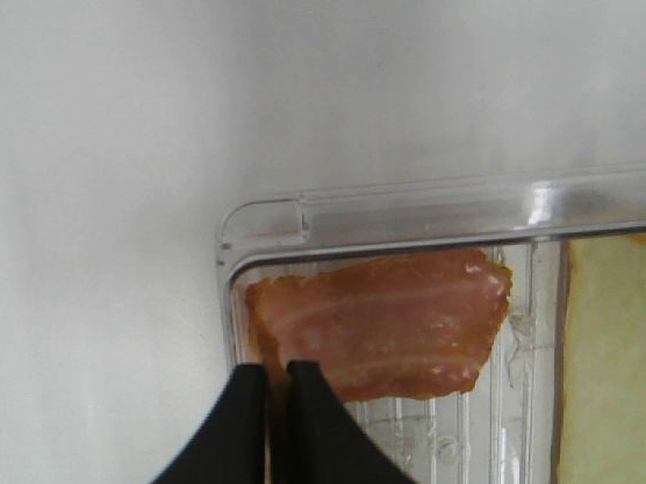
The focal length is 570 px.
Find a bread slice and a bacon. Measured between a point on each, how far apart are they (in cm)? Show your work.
Bread slice: pixel (603, 428), depth: about 17.2 cm
Bacon: pixel (394, 325), depth: about 17.7 cm
Gap across the image: about 6.7 cm
Depth gap = 17.7 - 17.2 = 0.5 cm
Straight-line distance = sqrt(gap across the image^2 + depth gap^2) = sqrt(6.7^2 + 0.5^2) = 6.7 cm
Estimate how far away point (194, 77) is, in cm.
16.4
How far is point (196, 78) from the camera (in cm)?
16.4
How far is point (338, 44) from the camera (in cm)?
16.4
